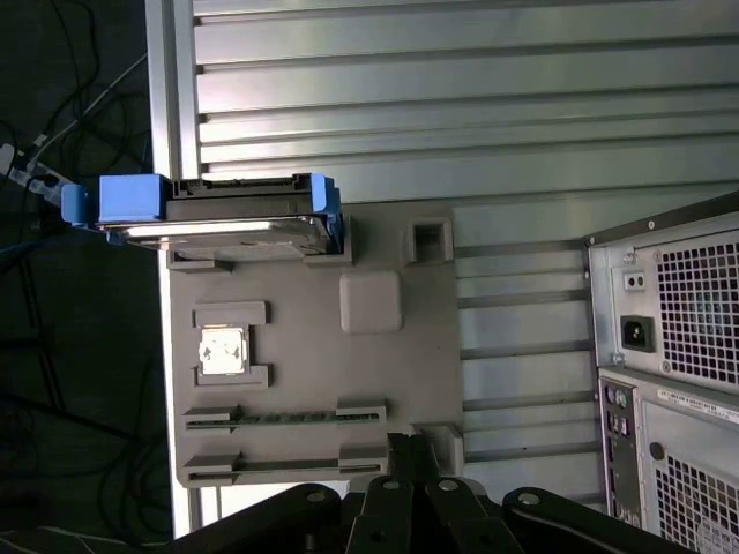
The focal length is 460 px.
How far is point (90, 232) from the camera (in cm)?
114.0
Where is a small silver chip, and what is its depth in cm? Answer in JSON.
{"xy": [222, 349], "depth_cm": 32.9}
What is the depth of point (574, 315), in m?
0.355
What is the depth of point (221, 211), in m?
0.200
